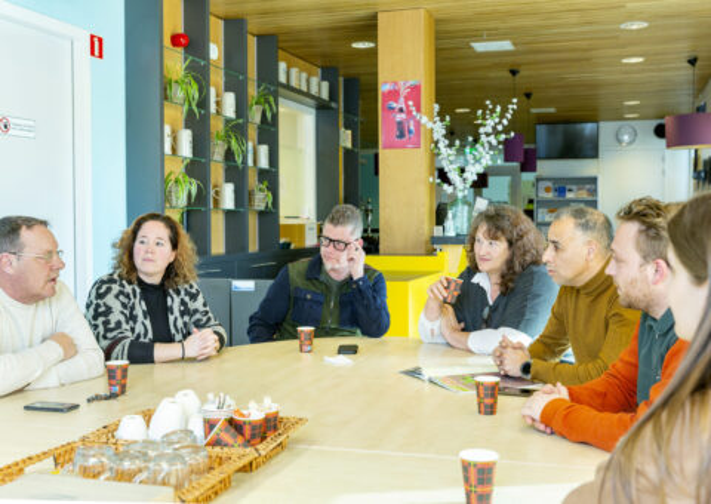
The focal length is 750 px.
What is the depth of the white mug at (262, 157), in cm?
657.0
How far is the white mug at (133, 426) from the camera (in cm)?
159.0
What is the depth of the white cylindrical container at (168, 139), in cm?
530.9
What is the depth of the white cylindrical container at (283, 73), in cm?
706.8
